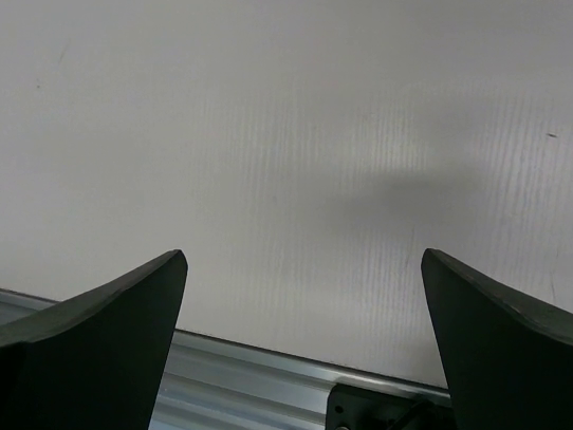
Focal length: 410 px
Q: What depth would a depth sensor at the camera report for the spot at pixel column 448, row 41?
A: Around 0.253 m.
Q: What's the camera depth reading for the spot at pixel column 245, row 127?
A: 0.309 m.
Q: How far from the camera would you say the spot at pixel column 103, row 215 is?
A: Roughly 0.369 m from the viewpoint.
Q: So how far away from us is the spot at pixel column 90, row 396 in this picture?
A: It's 0.089 m away.
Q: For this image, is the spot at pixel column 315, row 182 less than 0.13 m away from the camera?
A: no
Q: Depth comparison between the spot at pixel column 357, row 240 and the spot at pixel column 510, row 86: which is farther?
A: The spot at pixel column 357, row 240 is the farther one.
